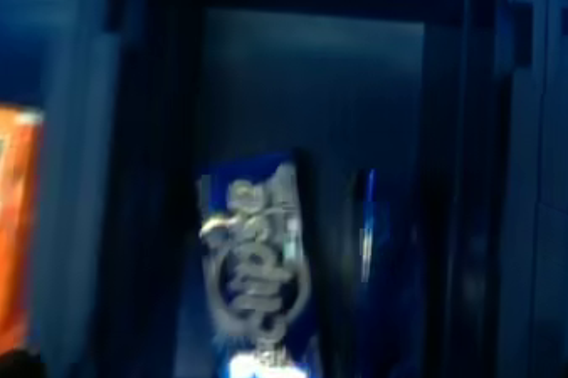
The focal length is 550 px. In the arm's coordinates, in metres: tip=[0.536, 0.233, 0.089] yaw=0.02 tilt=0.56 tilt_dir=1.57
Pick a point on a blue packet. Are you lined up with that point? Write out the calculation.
Blue packet: at (259, 289)
Where the gripper would land: (305, 300)
Error right in the image ≈ -0.015 m
Error up in the image ≈ 0.003 m
Image right, in the arm's axes = (cos(yaw), sin(yaw)) = (cos(0.02), sin(0.02)) = (1.000, 0.020)
Image up, in the arm's axes = (-sin(yaw), cos(yaw)) = (-0.020, 1.000)
Move = error right · image right + error up · image up = -0.015 · (1.000, 0.020) + 0.003 · (-0.020, 1.000) = (-0.015, 0.003) m
New position = tip + move = (0.536, 0.233) + (-0.015, 0.003) = (0.521, 0.236) m
Length of the move = √((-0.015)² + 0.003²) = 0.015 m
Lined up (within 0.02 m)? 0.015 < 0.02, so yes
